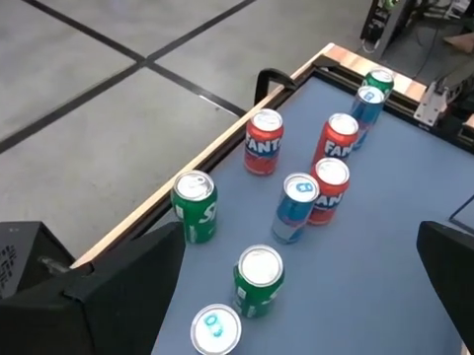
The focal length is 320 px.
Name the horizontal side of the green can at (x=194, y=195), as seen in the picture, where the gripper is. Right.
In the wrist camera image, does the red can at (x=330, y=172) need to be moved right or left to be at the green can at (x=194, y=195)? Left.
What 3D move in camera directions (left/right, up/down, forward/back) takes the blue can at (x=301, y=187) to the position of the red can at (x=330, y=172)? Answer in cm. Right: 4.9 cm, up: 2.4 cm and forward: 3.7 cm.
